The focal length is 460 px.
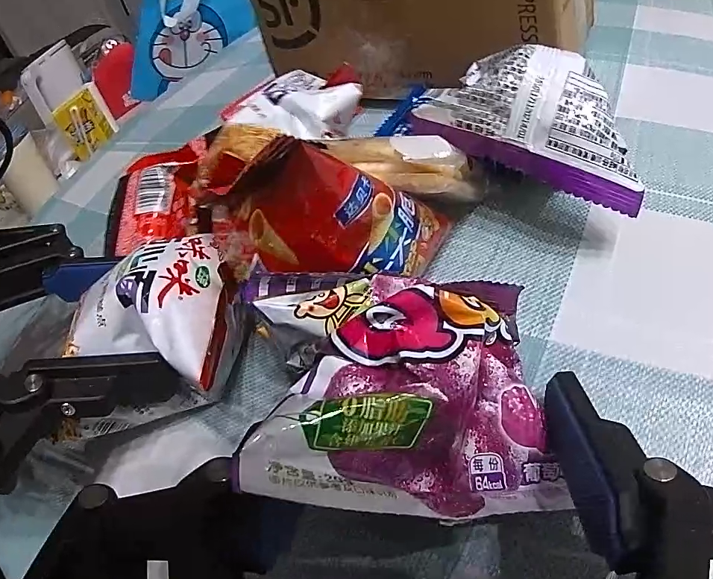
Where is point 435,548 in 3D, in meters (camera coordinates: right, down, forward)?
(0.020, 0.077, 0.119)

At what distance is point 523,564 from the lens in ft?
0.351

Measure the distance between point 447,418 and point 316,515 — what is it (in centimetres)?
6.9

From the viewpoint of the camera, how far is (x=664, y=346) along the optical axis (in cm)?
13.0

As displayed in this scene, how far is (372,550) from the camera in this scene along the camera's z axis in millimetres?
125

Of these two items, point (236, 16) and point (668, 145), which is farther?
point (236, 16)

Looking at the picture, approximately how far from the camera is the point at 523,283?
6.62 inches

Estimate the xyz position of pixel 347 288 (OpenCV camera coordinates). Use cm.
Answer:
(-0.3, 0.0, 12.6)

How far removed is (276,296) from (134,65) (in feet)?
2.519

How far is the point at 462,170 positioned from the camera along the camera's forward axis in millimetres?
170

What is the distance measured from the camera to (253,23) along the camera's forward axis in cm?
61.0

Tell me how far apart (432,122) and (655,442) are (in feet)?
0.466

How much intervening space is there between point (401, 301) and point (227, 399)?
0.322 ft

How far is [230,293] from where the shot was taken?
6.24 inches

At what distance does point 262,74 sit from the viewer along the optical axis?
41.9 centimetres

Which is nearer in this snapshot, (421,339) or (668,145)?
(421,339)

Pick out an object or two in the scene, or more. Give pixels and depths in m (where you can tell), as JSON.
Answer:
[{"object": "red chip bag", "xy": [319, 217]}, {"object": "purple grape-candy bag", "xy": [408, 402], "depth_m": 0.096}, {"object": "blue Doraemon bag", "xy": [186, 15], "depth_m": 0.591}]

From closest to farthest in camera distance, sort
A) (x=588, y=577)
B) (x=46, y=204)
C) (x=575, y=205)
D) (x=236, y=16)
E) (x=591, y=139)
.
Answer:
1. (x=588, y=577)
2. (x=591, y=139)
3. (x=575, y=205)
4. (x=46, y=204)
5. (x=236, y=16)
